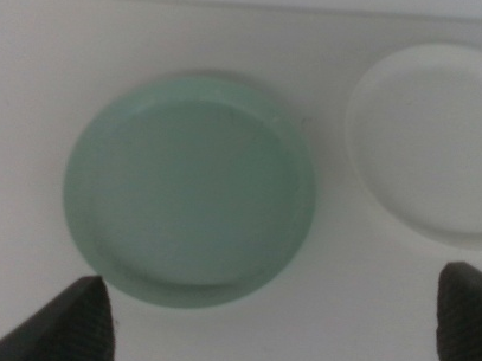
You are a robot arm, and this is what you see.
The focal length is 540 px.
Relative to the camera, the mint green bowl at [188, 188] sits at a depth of 42.4 cm.
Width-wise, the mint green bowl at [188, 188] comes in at 19.2 cm.
